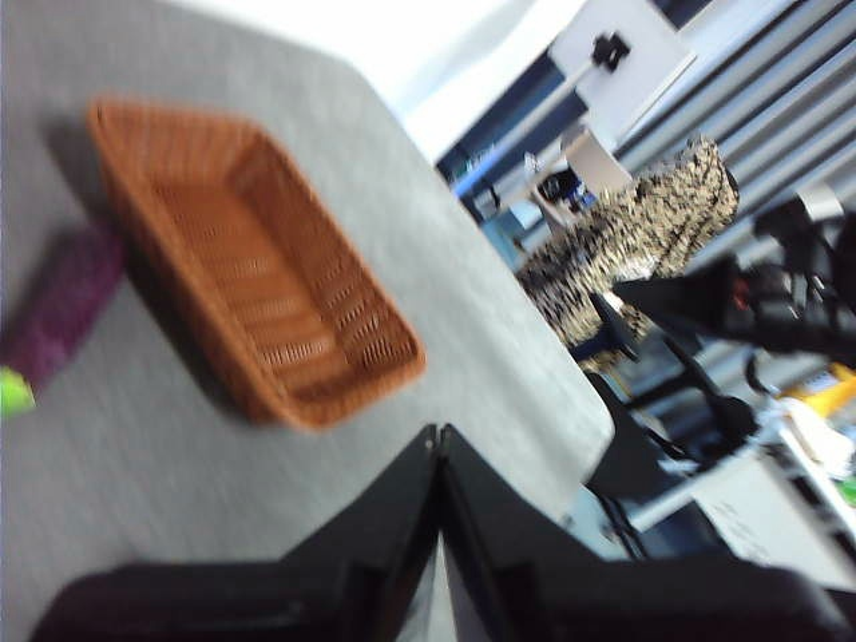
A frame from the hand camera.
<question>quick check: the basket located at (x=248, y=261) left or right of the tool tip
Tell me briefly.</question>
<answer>The answer is left.</answer>
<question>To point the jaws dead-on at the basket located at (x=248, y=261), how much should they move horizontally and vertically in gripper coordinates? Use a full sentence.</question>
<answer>It's 16.6 centimeters to the left and 6.5 centimeters down in the gripper's frame.</answer>
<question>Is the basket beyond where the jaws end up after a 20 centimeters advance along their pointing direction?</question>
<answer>yes</answer>
